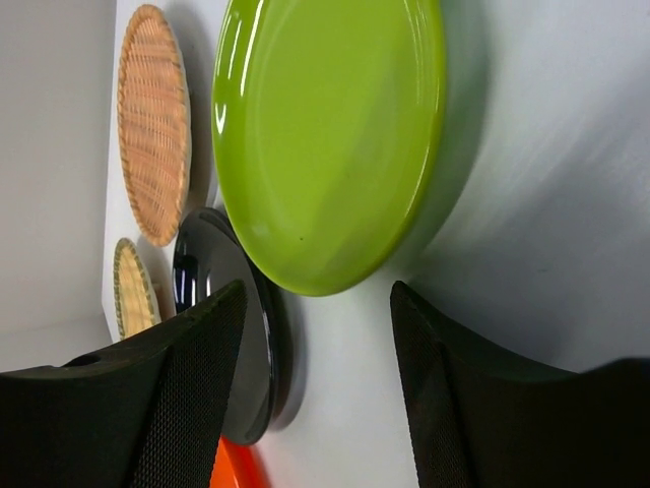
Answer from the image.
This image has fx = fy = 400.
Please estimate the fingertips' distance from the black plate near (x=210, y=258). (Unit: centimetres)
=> 13.9
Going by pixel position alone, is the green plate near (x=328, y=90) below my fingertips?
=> no
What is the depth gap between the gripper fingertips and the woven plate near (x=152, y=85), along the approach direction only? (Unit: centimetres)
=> 21.8
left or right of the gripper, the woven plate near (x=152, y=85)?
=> left
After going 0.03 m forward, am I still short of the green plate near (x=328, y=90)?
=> yes
